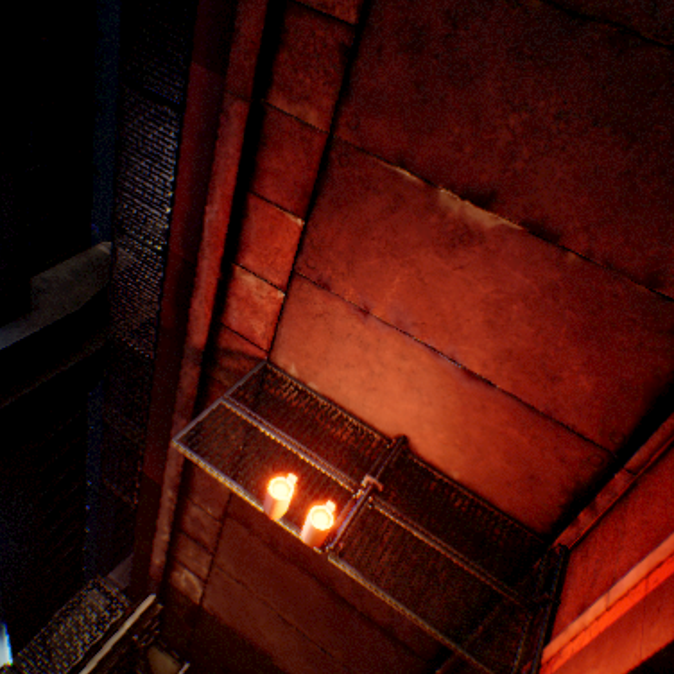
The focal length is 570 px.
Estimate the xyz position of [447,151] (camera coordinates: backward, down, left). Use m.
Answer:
(-6.09, -2.02, -1.19)

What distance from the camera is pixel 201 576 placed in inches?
531

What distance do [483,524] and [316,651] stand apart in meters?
6.15

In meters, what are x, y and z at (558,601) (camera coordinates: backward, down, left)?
(-7.00, 3.05, -2.58)

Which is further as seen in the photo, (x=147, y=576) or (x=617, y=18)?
(x=147, y=576)

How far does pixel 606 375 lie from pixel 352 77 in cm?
434

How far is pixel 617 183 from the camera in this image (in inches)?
214

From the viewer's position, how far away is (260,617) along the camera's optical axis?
13.1 meters

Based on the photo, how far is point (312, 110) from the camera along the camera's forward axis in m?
6.56

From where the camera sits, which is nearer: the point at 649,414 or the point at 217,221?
the point at 649,414

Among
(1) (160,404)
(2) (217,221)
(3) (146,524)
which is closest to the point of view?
(2) (217,221)

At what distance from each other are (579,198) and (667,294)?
1.29m

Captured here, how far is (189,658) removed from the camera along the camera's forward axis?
16166 millimetres

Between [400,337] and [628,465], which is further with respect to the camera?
[400,337]

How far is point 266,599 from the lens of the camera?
1258 centimetres

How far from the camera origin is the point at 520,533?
8.17 meters

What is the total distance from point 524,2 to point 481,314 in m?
3.31

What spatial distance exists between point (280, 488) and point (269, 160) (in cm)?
406

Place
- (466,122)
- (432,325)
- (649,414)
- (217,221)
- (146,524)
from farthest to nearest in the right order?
(146,524)
(217,221)
(432,325)
(649,414)
(466,122)

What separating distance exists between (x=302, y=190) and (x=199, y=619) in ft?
39.1

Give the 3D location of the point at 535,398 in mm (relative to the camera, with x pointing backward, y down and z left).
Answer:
(-7040, 719, -2381)

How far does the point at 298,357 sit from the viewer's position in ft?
28.4

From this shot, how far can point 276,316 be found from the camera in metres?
8.45
